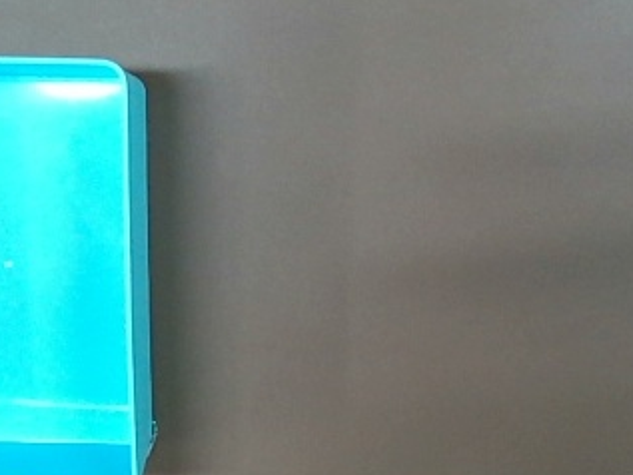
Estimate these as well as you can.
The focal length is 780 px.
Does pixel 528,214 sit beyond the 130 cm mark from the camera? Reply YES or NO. NO
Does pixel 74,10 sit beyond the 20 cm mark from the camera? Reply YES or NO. YES
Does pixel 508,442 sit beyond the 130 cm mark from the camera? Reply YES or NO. NO
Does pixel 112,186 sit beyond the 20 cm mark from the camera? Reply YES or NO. YES
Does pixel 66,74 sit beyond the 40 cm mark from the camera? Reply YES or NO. YES
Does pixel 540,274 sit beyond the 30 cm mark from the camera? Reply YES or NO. YES
